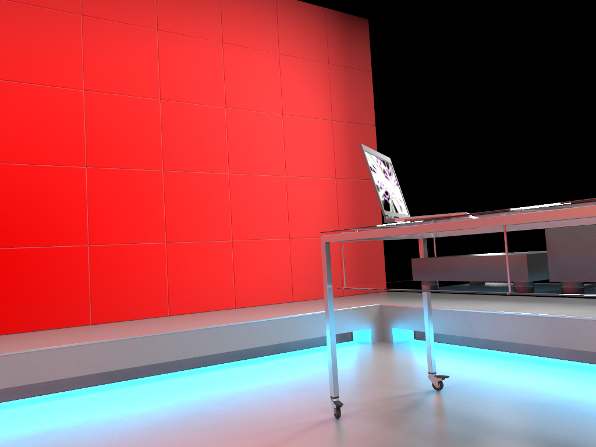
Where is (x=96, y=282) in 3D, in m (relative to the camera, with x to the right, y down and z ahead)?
(-1.27, 0.37, 3.27)

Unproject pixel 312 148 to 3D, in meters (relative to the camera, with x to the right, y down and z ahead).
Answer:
(0.12, -0.62, 4.29)

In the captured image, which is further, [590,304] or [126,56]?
[126,56]

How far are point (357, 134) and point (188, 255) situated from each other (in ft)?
6.22

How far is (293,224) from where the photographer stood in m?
4.11

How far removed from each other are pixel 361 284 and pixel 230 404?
2437 millimetres

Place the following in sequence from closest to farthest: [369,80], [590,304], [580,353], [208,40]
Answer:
[580,353], [590,304], [208,40], [369,80]

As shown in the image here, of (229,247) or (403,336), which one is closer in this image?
(403,336)

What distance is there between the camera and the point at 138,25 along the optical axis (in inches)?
140

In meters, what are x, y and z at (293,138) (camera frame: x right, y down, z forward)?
(-0.04, -0.69, 4.19)

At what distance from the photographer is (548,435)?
161cm

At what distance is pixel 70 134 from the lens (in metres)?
3.26

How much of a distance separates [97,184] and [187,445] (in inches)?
82.9

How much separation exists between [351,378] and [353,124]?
2.63 meters

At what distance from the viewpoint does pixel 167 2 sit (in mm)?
3690

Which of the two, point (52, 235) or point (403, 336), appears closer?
point (52, 235)

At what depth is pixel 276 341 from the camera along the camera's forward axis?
303 cm

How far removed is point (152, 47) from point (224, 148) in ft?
2.79

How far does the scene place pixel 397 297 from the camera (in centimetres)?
393

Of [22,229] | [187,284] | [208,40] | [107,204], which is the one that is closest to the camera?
[22,229]

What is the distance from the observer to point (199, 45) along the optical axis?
12.5 ft

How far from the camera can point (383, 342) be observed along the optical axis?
3.45m

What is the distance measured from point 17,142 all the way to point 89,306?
3.54 ft
